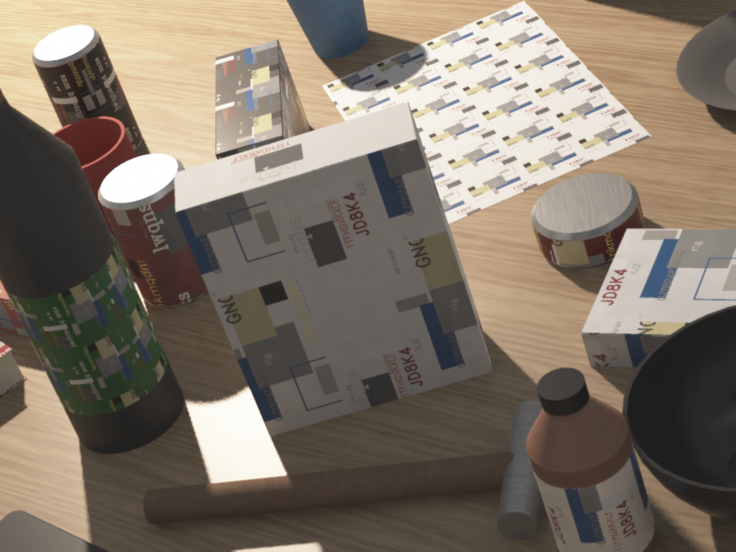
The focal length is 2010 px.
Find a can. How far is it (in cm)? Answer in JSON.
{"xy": [152, 230], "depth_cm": 161.8}
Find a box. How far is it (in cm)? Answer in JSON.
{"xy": [333, 269], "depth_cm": 141.6}
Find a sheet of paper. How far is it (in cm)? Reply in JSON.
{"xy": [494, 107], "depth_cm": 177.3}
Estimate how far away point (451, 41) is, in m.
1.89
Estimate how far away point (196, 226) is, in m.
1.39
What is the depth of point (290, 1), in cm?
189.5
